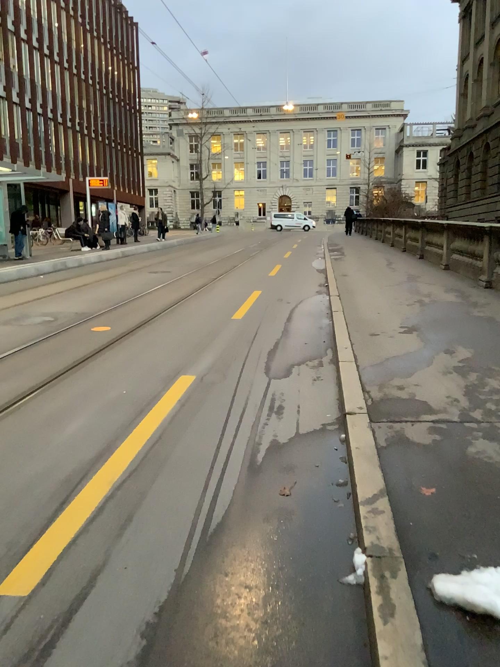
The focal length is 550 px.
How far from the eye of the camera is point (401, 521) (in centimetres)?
253

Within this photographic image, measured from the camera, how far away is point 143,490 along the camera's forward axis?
304 cm

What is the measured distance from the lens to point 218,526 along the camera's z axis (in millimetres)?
2672

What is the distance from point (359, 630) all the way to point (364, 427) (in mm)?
1772

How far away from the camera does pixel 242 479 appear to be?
314 cm

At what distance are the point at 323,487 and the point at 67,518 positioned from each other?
1.33 metres

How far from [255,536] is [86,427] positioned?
186cm

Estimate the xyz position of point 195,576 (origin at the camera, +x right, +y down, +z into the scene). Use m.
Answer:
(-0.22, 1.04, 2.31)

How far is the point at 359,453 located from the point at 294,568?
44.0 inches

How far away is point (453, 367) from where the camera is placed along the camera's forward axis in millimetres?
4758

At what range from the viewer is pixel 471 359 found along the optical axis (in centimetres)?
494

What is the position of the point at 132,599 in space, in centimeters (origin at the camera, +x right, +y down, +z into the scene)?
(-45, 107, 217)

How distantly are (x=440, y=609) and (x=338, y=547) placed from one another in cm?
58

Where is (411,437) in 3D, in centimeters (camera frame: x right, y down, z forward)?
(100, 69, 342)

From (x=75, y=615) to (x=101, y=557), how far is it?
1.17 ft

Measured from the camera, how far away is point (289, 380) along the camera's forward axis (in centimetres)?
490

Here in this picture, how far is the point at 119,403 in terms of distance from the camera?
446 cm

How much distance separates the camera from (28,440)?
12.4ft
